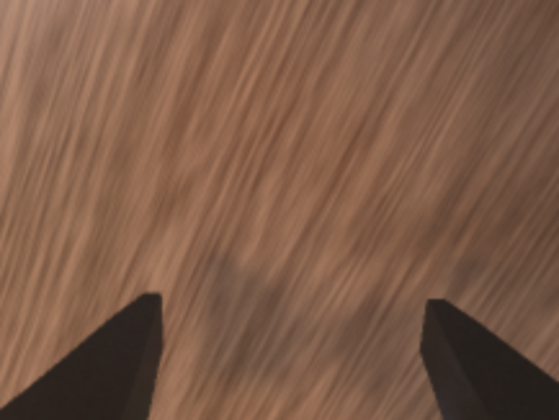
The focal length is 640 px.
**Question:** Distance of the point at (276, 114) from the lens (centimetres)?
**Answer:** Close to 17.3 centimetres.

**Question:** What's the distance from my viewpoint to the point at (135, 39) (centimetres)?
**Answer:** It's 16.2 centimetres away.

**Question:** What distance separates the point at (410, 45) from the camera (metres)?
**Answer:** It's about 0.168 metres away.

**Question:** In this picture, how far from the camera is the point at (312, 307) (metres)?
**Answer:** Roughly 0.200 metres.

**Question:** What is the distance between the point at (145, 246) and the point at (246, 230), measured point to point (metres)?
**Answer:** Approximately 0.030 metres.

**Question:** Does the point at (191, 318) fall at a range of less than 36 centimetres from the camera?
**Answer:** Yes

